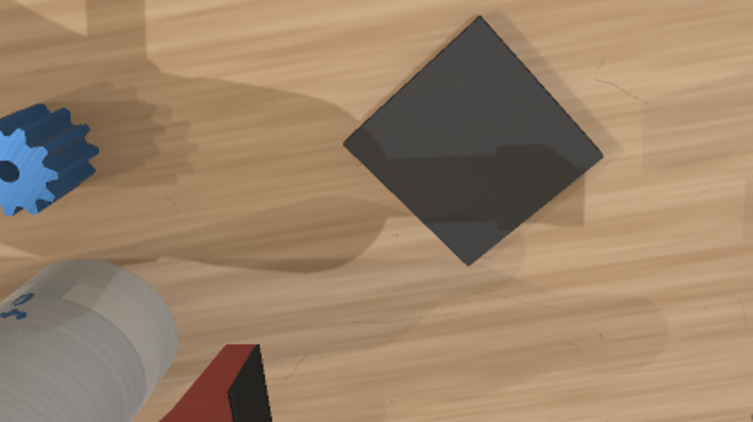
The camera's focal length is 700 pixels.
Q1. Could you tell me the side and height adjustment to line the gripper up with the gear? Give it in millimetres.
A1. Needs 138 millimetres left and 27 millimetres up to point at the gear.

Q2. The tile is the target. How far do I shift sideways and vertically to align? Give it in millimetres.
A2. Move 10 millimetres left and 27 millimetres up.

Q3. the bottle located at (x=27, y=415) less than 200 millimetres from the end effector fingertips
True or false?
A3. True

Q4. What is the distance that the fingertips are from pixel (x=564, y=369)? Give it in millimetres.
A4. About 115 millimetres from pixel (x=564, y=369).

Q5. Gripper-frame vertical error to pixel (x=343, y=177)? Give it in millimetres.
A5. Pixel (x=343, y=177) is 14 millimetres up.

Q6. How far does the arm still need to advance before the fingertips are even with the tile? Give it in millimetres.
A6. Roughly 87 millimetres ahead of the tips.

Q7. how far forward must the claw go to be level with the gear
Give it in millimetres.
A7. About 66 millimetres, forward only.

